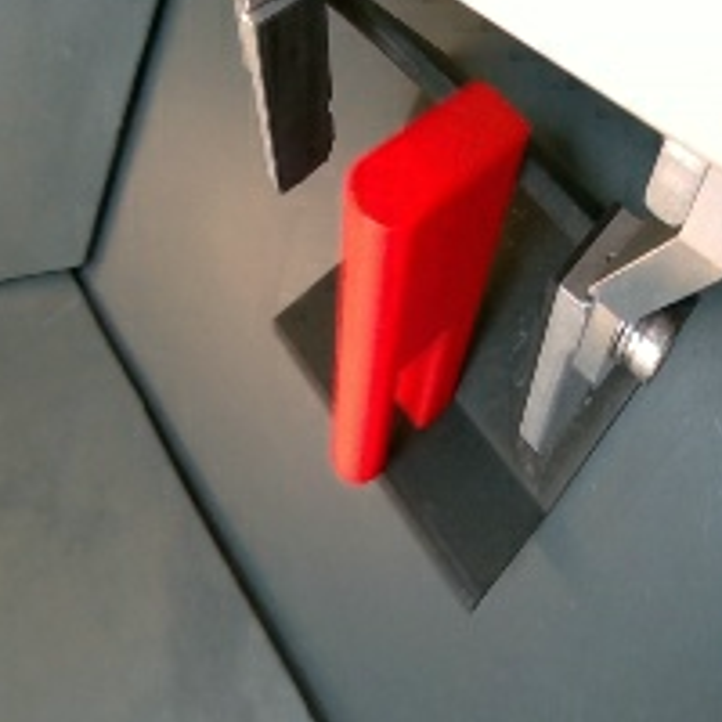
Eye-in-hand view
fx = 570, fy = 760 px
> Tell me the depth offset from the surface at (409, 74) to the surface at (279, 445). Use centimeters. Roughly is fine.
~12cm
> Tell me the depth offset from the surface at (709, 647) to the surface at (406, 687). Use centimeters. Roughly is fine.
~7cm
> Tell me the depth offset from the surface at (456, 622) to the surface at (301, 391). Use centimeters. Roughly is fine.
~4cm
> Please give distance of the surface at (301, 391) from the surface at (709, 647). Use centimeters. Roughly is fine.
~19cm
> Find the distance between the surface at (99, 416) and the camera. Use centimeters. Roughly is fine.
~35cm
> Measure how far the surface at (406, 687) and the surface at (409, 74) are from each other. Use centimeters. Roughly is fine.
~20cm
